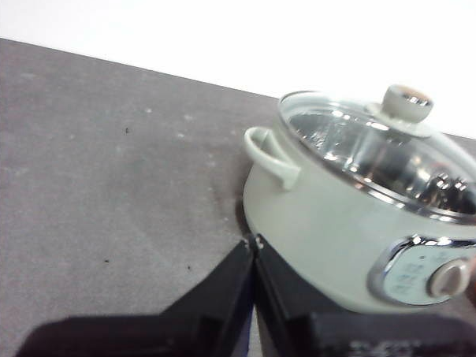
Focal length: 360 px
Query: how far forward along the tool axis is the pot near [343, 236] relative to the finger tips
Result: 146 millimetres
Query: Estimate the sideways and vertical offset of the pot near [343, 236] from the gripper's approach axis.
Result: 75 millimetres right, 81 millimetres down
